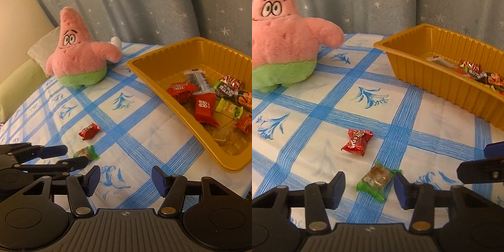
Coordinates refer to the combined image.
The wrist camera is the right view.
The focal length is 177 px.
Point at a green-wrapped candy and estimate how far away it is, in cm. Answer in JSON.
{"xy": [378, 180], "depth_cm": 16.7}
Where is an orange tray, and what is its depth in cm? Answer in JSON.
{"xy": [446, 87], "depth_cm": 23.2}
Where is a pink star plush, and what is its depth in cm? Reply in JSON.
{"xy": [278, 47], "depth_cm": 21.6}
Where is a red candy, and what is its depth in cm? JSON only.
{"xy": [356, 142], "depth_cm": 19.4}
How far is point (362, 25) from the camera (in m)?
0.48
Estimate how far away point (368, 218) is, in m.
0.16
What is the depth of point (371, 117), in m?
0.24
